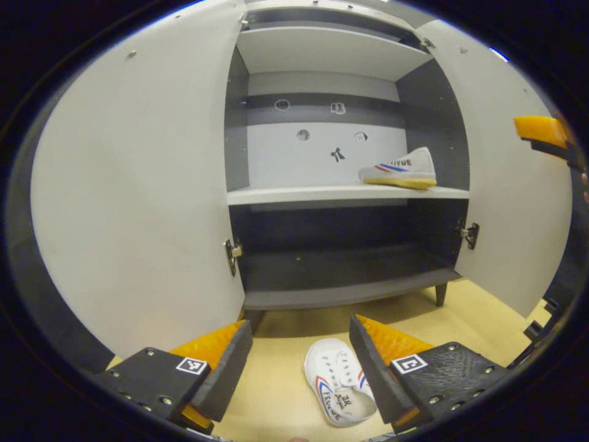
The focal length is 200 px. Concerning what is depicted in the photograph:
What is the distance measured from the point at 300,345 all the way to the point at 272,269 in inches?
7.92

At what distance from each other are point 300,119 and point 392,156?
0.983ft

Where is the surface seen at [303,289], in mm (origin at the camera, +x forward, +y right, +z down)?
(339, 16, 142)

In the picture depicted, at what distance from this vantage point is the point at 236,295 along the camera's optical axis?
11.55 inches

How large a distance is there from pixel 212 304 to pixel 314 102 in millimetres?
575

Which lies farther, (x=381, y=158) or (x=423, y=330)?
(x=381, y=158)

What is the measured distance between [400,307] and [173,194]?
517 millimetres

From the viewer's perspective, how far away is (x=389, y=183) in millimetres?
326

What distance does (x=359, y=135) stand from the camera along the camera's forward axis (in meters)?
0.494

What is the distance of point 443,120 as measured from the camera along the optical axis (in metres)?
0.334

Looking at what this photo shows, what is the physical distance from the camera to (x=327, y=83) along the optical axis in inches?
17.20

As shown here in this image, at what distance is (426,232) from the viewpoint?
439mm

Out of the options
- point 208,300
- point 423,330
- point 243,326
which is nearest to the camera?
point 243,326

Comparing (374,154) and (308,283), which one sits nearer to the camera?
(308,283)

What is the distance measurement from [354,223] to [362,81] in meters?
0.516

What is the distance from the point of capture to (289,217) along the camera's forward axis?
1.738ft

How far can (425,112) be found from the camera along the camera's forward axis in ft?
1.313

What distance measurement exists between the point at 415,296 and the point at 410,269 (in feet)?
0.473

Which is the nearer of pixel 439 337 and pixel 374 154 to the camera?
pixel 439 337

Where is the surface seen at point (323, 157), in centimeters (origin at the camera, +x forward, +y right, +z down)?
(50.6, 7.9, -19.7)

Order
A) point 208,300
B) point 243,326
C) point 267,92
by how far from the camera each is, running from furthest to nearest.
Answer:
point 267,92
point 208,300
point 243,326

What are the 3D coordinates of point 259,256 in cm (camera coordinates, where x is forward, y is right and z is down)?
(49.2, -9.1, 10.3)

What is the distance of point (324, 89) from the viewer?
444 millimetres
